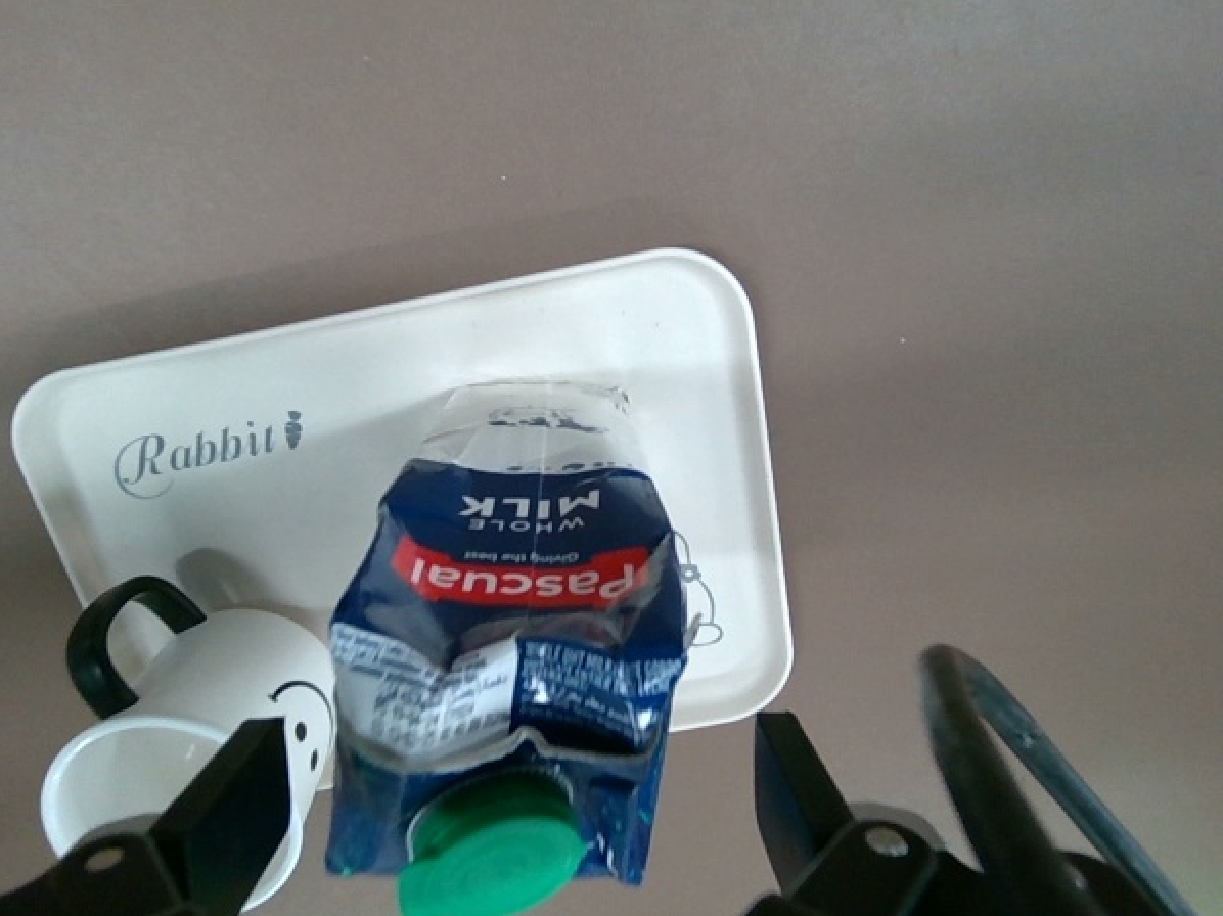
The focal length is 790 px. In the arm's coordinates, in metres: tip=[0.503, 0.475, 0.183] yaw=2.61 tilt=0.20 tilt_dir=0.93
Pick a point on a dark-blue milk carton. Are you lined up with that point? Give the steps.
Dark-blue milk carton: pixel (516, 598)
Spot straight below the gripper: (521, 726)
Gap right in the image ≈ 0.000 m
Gap up in the image ≈ 0.028 m
Image right, in the arm's axes = (cos(yaw), sin(yaw)) = (cos(2.61), sin(2.61)) = (-0.862, 0.507)
Image up, in the arm's axes = (-sin(yaw), cos(yaw)) = (-0.507, -0.862)
Move = gap right × image right + gap up × image up = 0.000 × (-0.862, 0.507) + 0.028 × (-0.507, -0.862) = (-0.014, -0.024) m
Target = tip + move = (0.503, 0.475) + (-0.014, -0.024) = (0.489, 0.451) m
Length of the move = √((-0.014)² + (-0.024)²) = 0.028 m
Lined up (within 0.02 m)? 0.028 ≥ 0.02, so no
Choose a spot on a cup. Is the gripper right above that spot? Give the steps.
Cup: pixel (199, 730)
Spot straight below the gripper: (521, 726)
Gap right in the image ≈ -0.122 m
Gap up in the image ≈ -0.075 m
Image right, in the arm's axes = (cos(yaw), sin(yaw)) = (cos(2.61), sin(2.61)) = (-0.862, 0.507)
Image up, in the arm's axes = (-sin(yaw), cos(yaw)) = (-0.507, -0.862)
Move = gap right × image right + gap up × image up = -0.122 × (-0.862, 0.507) + (-0.075) × (-0.507, -0.862) = (0.143, 0.003) m
Target = tip + move = (0.503, 0.475) + (0.143, 0.003) = (0.646, 0.478) m
Length of the move = √(0.143² + 0.003²) = 0.143 m
Lined up (within 0.02 m)? 0.143 ≥ 0.02, so no
